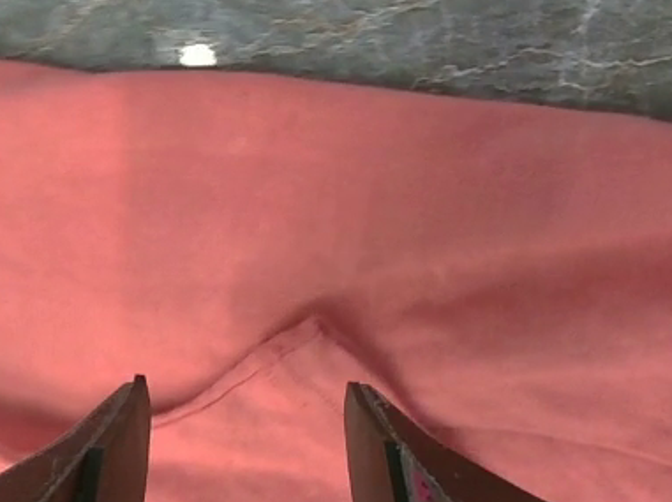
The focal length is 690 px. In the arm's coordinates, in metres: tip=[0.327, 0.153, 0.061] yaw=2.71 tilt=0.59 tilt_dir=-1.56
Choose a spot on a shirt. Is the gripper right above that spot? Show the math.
Shirt: at (260, 198)
Where the gripper would land: (284, 342)
Offset right in the image ≈ -0.007 m
Offset up in the image ≈ 0.037 m
Image right, in the arm's axes = (cos(yaw), sin(yaw)) = (cos(2.71), sin(2.71)) = (-0.908, 0.418)
Image up, in the arm's axes = (-sin(yaw), cos(yaw)) = (-0.418, -0.908)
Move = offset right × image right + offset up × image up = -0.007 × (-0.908, 0.418) + 0.037 × (-0.418, -0.908) = (-0.009, -0.037) m
Goal = tip + move = (0.327, 0.153) + (-0.009, -0.037) = (0.318, 0.116) m
Distance to move = √((-0.009)² + (-0.037)²) = 0.038 m
Lined up (within 0.02 m)? 0.038 ≥ 0.02, so no
